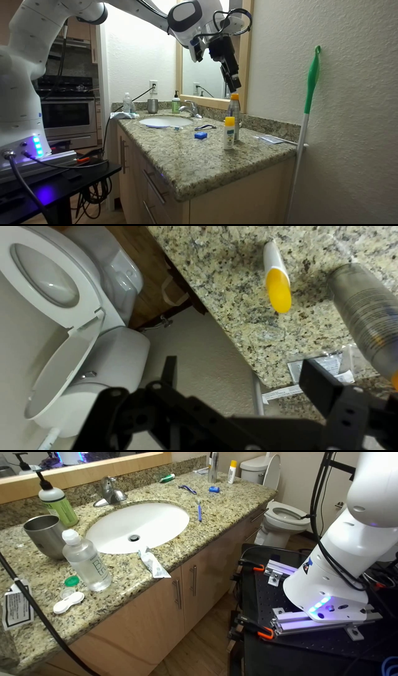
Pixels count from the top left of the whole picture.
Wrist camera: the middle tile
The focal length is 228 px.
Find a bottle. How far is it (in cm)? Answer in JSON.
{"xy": [276, 277], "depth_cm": 22.0}
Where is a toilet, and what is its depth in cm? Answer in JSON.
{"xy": [92, 319], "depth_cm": 107.6}
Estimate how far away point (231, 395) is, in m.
0.631
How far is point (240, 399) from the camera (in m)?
0.591
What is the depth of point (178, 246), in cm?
31.9
